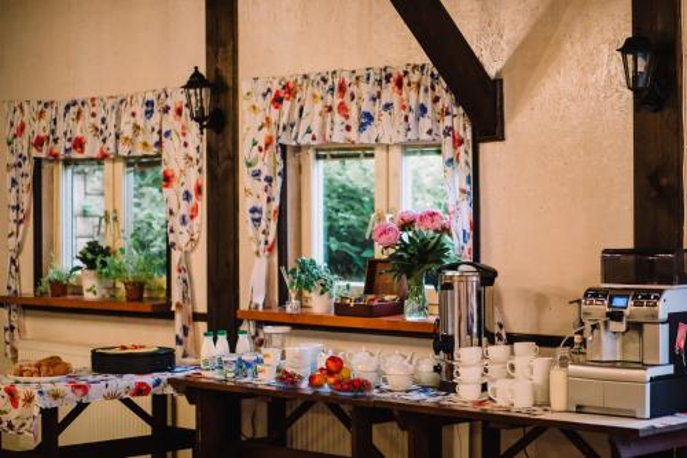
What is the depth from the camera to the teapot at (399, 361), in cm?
537.1
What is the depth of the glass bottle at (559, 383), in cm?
471.1
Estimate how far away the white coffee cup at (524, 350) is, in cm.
509.2
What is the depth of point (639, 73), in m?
5.078
